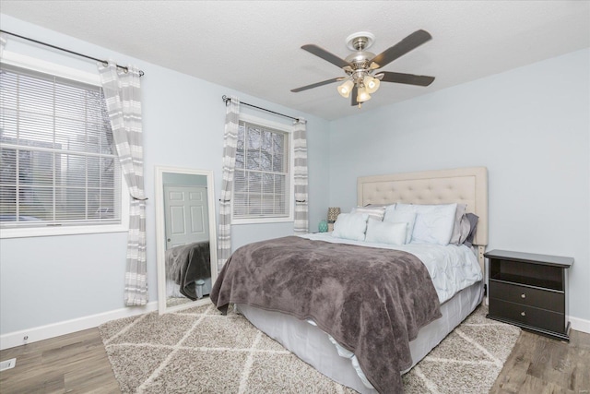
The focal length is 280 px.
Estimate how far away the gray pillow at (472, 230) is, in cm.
312.9
